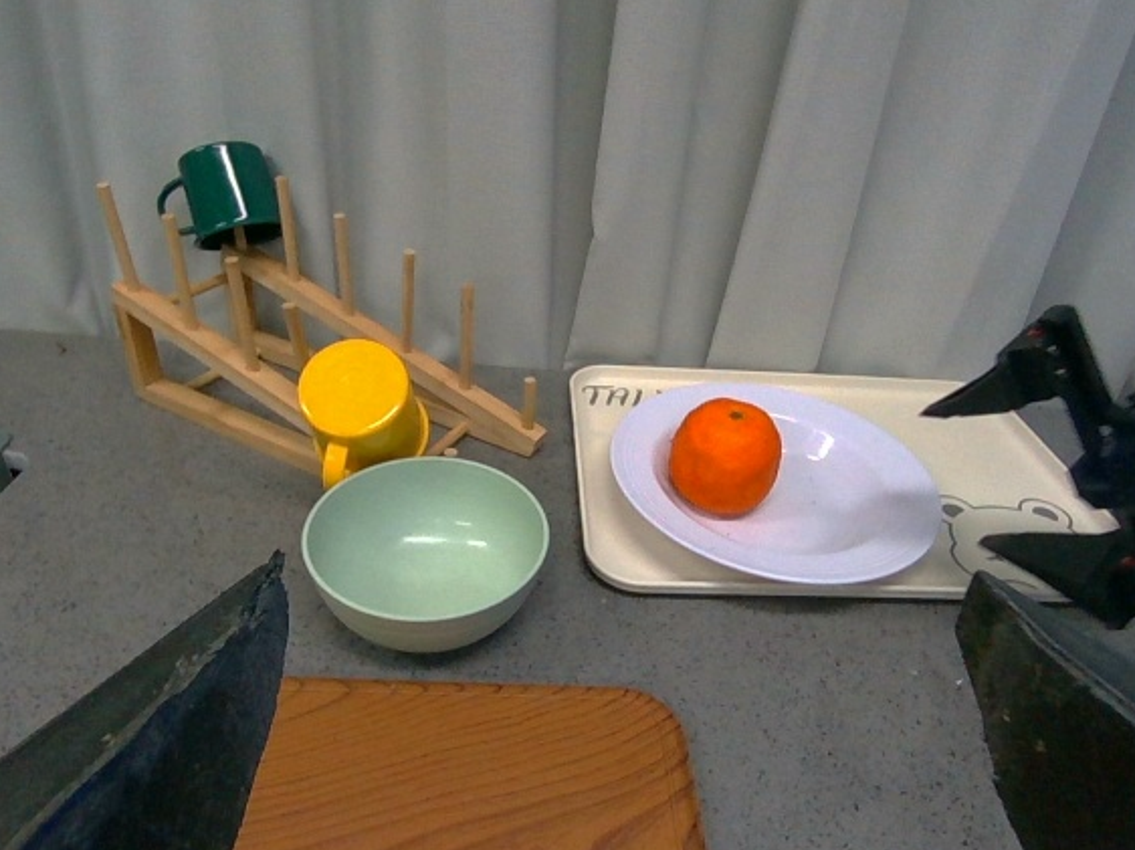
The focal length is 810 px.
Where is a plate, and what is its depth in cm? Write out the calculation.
Position in the image: (851, 515)
Edges: (615, 438), (937, 530)
Apparent span = sqrt((937 - 615)^2 + (530 - 438)^2) = 335 px
Physical span: about 22.5 cm
Distance = focal length * physical span / apparent span = 810 * 22.5 / 335 = 54.4 cm
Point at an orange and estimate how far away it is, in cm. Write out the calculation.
Position in the image: (726, 455)
Edges: (711, 512), (739, 400)
Apparent span = sqrt((739 - 711)^2 + (512 - 400)^2) = 115 px
Physical span: about 7.7 cm
Distance = focal length * physical span / apparent span = 810 * 7.7 / 115 = 54.2 cm
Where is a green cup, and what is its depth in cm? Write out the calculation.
Position in the image: (227, 178)
Edges: (208, 143), (224, 245)
Apparent span = sqrt((224 - 208)^2 + (245 - 143)^2) = 103 px
Physical span: about 7.9 cm
Distance = focal length * physical span / apparent span = 810 * 7.9 / 103 = 62.1 cm
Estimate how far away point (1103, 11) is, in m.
0.56
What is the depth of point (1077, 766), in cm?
7.9
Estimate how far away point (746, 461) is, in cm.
51.8
